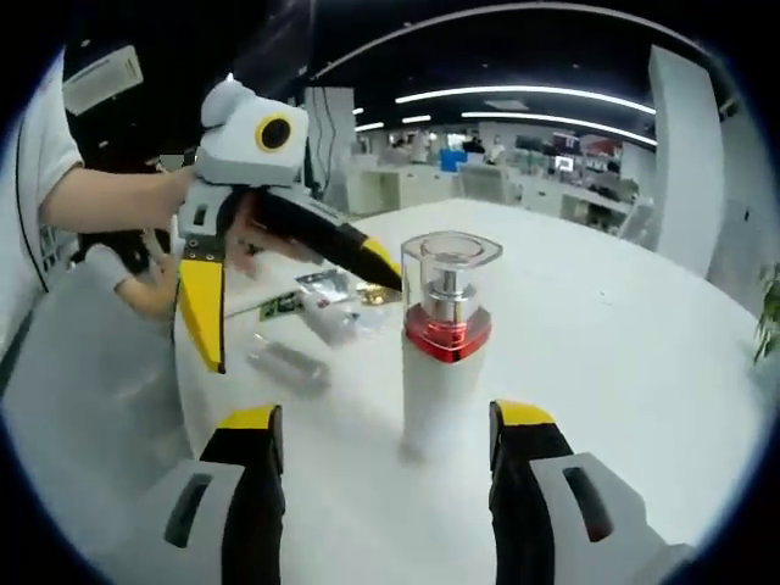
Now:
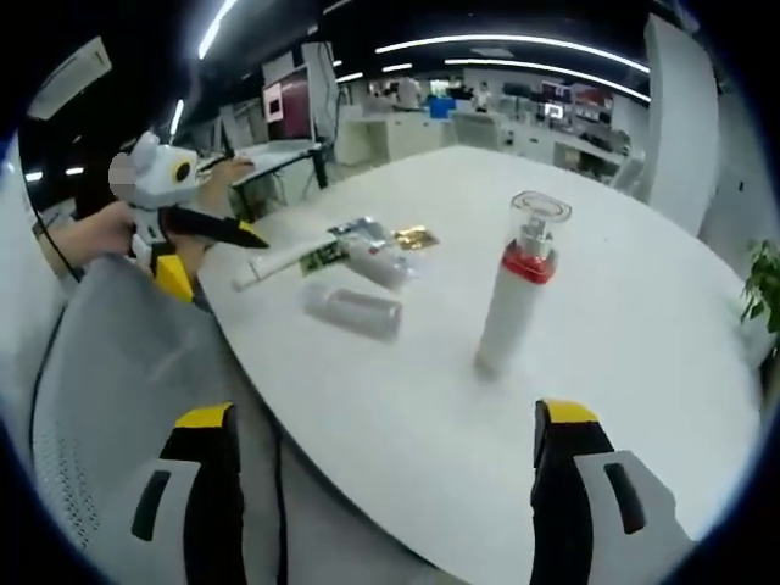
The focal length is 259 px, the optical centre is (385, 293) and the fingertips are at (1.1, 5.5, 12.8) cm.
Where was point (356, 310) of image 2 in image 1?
[284, 367]
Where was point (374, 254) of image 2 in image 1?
[322, 307]
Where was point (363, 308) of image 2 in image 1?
[291, 366]
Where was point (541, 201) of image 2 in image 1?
[449, 241]
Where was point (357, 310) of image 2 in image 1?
[285, 366]
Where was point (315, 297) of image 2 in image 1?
[254, 347]
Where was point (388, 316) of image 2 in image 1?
[311, 378]
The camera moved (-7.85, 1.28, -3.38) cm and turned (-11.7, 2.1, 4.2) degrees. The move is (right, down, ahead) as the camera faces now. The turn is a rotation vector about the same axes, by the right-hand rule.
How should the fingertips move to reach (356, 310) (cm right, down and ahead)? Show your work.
Match in image 1: (284, 367)
Lens distortion: too large to triangulate
Estimated depth ≈ 28.7 cm
Right of the camera = (x - centre x) * depth / focal length = (356 - 385) * 28.7 / 259 = -3.2 cm
Down from the camera = (y - centre y) * depth / focal length = (310 - 293) * 28.7 / 259 = 1.9 cm
From the fingertips = (right, down, depth) - fingertips = (-3.2, 1.9, 28.7) - (1.1, 5.5, 12.8) = (-4.3, -3.6, 15.9) cm
Would the fingertips close on that exact spot? no
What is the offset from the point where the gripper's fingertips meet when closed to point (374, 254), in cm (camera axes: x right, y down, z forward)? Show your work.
Match in image 1: (322, 307)
Lens distortion: small
Without the rotation = (322, 307) rotated by (11.7, -2.1, -4.2) degrees = (311, 259)
Shift in x = 311 - 374 = -63 px
Pixels from centre = 311 - 385 = -74 px
Depth = (focal length * move right - pixels from centre * move ahead) / shift = (259 * (-7.85) - (-74) * (-3.38)) / (-63) = (-2033.15 - 250.12) / (-63) = -2283.27 / (-63) = 36.2 cm
Right of the camera ≈ -1.5 cm
Down from the camera ≈ -5.6 cm
From the fingertips = (right, down, depth) - fingertips = (-1.5, -5.6, 36.2) - (1.1, 5.5, 12.8) = (-2.6, -11.1, 23.4) cm
Would the fingertips close on that exact spot? no
